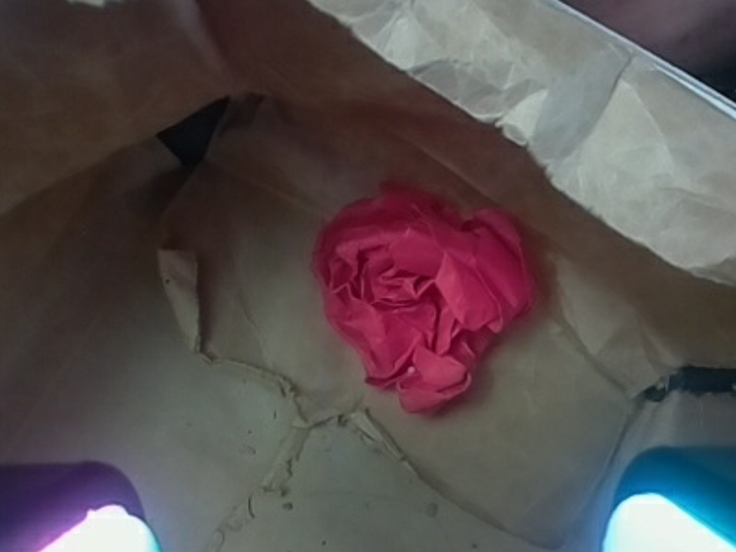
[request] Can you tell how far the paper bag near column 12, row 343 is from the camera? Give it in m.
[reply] 0.17 m
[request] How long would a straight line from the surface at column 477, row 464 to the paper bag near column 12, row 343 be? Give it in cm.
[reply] 14 cm
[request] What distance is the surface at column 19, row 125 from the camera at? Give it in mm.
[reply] 105 mm
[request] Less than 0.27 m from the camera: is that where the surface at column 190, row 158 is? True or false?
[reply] true
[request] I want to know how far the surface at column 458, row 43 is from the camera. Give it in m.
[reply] 0.08 m
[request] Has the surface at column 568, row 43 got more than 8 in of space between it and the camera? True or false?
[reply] false
